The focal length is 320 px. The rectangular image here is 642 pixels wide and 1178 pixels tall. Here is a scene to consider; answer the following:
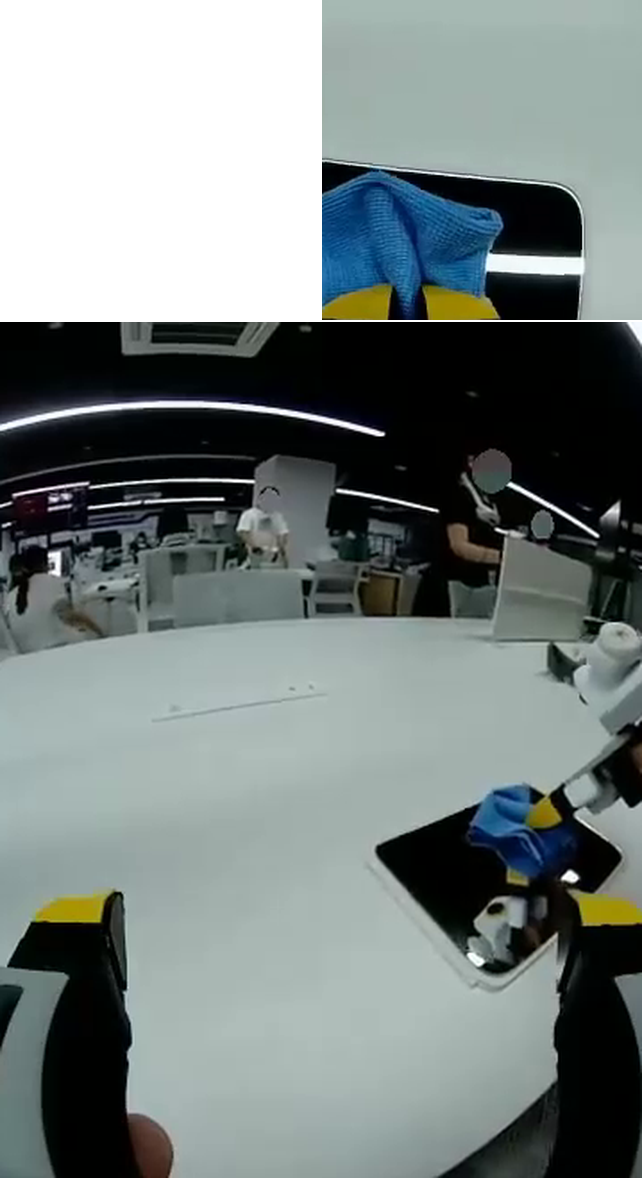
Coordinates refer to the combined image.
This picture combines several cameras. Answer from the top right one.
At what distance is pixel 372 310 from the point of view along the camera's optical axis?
86 millimetres

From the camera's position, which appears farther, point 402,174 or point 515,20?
point 515,20

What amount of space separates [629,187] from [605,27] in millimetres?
139

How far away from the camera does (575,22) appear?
0.232m

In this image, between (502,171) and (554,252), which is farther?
(502,171)

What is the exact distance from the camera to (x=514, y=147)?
0.572 ft

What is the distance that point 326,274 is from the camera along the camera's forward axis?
0.338 feet

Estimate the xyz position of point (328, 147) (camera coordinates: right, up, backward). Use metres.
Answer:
(-0.086, 0.007, -0.163)

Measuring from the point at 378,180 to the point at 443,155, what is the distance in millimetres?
61

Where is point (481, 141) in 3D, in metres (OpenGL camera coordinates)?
(0.000, 0.010, -0.174)

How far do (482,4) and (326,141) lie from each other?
0.161 meters

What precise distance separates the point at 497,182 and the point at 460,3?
0.155 meters

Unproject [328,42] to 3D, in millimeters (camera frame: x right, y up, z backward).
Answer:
(-110, 89, -202)

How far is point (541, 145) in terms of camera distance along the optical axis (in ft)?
0.579

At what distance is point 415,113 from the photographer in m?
0.179

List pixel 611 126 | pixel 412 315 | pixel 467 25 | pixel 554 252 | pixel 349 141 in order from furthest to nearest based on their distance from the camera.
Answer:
pixel 467 25, pixel 611 126, pixel 349 141, pixel 554 252, pixel 412 315

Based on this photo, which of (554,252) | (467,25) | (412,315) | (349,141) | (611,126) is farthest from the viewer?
(467,25)

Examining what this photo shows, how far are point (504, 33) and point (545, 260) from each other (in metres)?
0.157

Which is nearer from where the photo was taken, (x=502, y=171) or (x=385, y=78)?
(x=502, y=171)

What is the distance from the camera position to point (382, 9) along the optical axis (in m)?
0.222

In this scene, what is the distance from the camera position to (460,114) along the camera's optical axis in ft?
0.595

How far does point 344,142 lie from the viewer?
0.165 meters

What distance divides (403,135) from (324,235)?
0.080m
